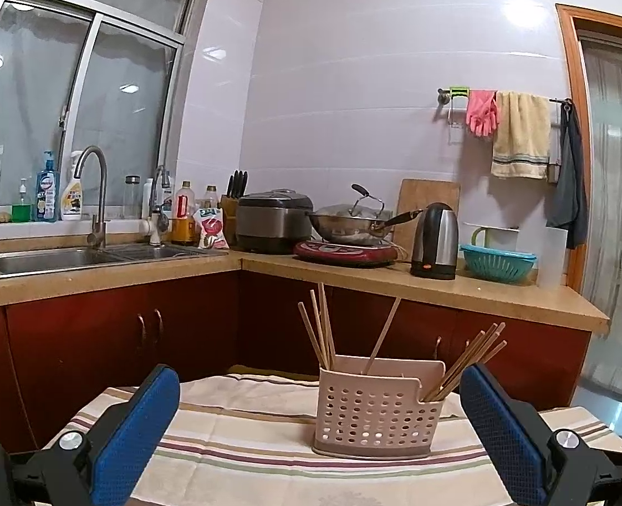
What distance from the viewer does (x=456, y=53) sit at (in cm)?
124.4

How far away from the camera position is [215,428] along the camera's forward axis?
1.580ft

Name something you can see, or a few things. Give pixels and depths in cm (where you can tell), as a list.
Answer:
- beige perforated utensil holder (375, 416): 42.6 cm
- L-shaped counter (431, 286): 87.0 cm
- sink (99, 256)

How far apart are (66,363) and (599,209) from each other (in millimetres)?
2037

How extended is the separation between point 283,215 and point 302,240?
0.132 m

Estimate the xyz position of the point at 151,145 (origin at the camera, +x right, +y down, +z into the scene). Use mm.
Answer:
(-806, -549, 1536)

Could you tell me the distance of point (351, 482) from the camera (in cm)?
38.2

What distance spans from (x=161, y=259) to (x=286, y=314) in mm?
422

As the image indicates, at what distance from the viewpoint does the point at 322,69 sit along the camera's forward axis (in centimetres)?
159.2

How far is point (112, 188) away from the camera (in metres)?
1.374

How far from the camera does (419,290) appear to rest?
2.746ft

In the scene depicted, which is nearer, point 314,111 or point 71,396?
point 71,396

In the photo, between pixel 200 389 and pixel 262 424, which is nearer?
pixel 262 424

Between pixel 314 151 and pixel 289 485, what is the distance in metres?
1.498

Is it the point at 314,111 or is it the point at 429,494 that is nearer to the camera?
the point at 429,494

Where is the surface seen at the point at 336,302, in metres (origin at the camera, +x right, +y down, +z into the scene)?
(0.074, 0.140, 0.970)

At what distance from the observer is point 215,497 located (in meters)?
0.330

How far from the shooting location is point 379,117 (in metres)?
1.456
